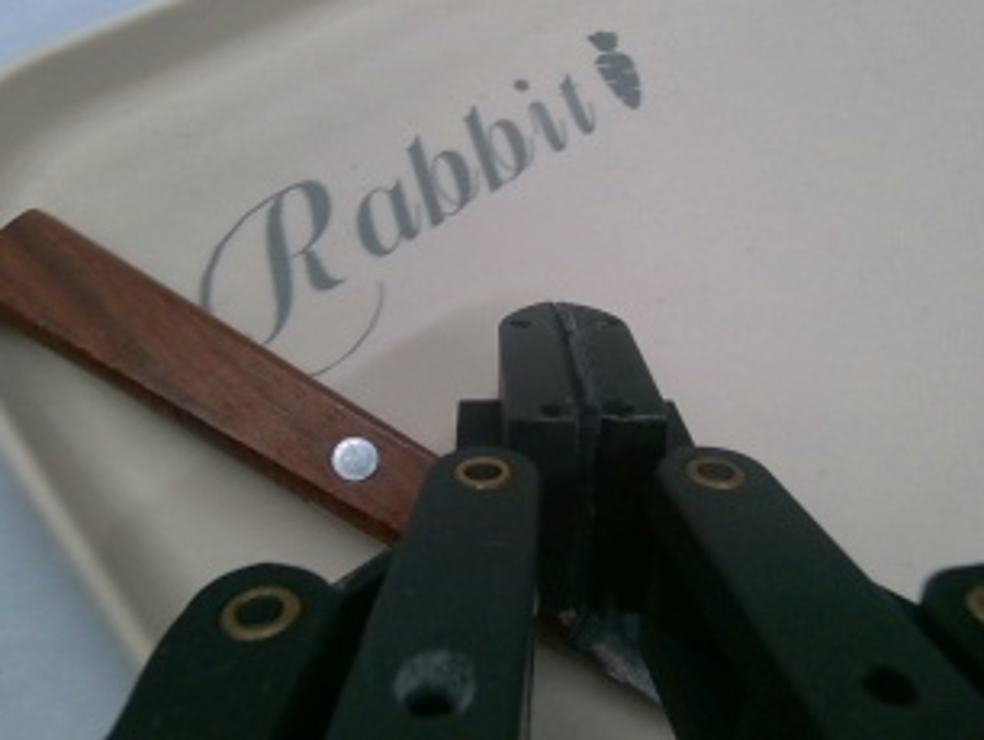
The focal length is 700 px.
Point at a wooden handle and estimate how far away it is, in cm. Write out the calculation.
Pixel: (43, 278)
Edge pixels: (175, 414), (226, 325)
Size in the image = sqrt((226 - 175)^2 + (414 - 325)^2) = 103 px
Real size ≈ 1.5 cm
Depth = focal length * real size / size in the image = 700 * 1.5 / 103 = 10.2 cm
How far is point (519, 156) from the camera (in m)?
0.132
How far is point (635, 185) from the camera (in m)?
0.134
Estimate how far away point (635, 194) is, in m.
0.133
